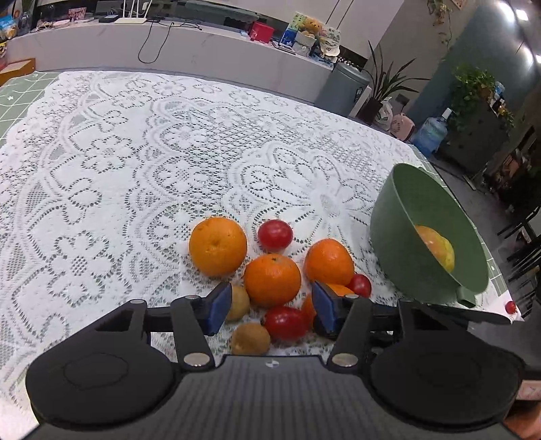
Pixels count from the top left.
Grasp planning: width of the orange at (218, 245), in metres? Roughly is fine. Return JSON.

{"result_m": 0.04}

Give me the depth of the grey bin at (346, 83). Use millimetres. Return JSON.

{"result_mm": 1397}

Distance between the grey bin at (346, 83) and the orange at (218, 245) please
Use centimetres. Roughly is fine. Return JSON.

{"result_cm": 162}

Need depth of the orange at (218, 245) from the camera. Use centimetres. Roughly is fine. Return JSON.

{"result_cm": 18}

